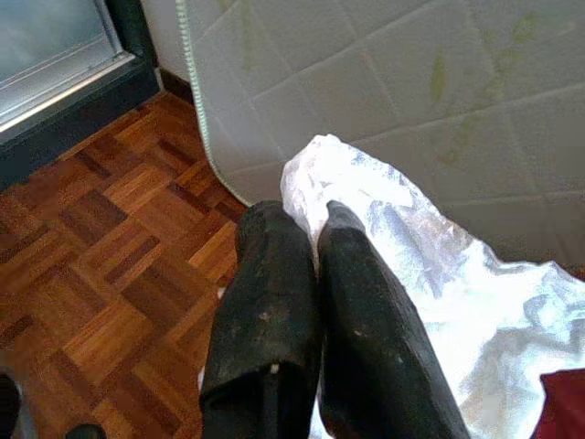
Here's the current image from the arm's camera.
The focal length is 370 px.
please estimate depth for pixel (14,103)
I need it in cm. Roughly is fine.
~79 centimetres
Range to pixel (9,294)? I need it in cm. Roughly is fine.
~67 centimetres
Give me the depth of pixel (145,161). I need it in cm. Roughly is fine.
~85 centimetres
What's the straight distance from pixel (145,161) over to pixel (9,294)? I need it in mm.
~369 millimetres
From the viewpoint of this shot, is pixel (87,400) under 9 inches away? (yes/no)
no
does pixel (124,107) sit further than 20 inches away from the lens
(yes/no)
yes
